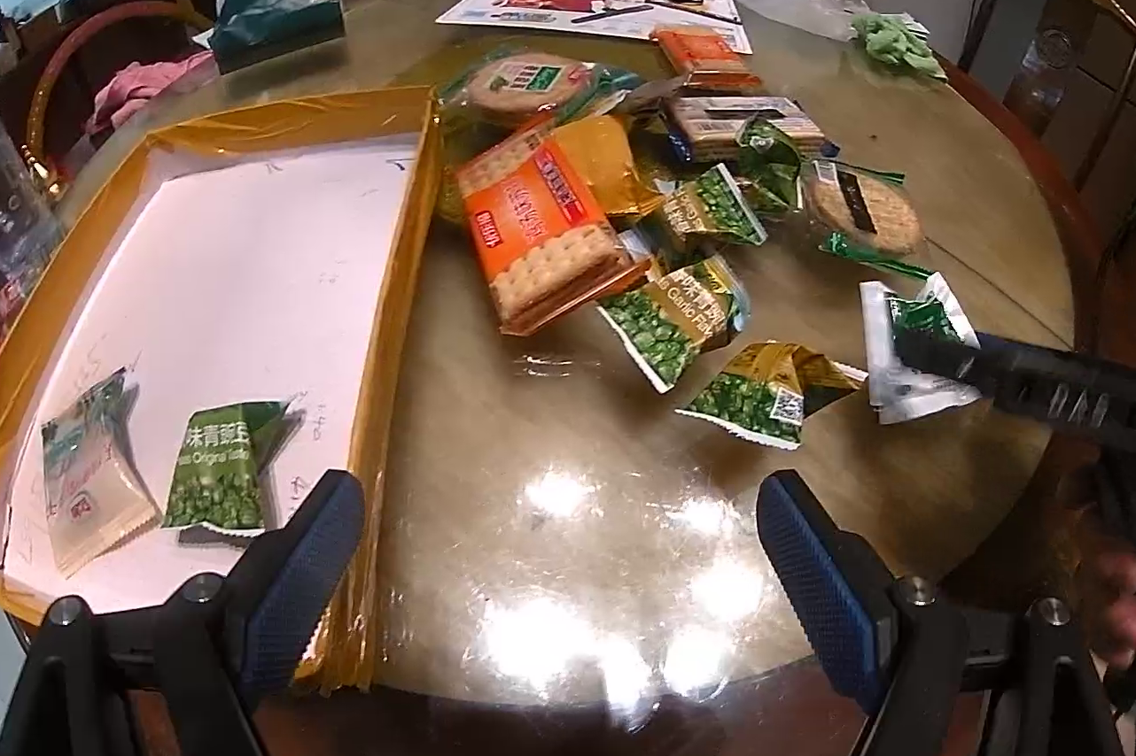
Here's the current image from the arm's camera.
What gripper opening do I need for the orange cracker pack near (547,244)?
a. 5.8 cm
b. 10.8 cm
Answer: a
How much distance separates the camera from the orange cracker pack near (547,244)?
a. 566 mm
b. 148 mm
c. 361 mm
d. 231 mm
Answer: d
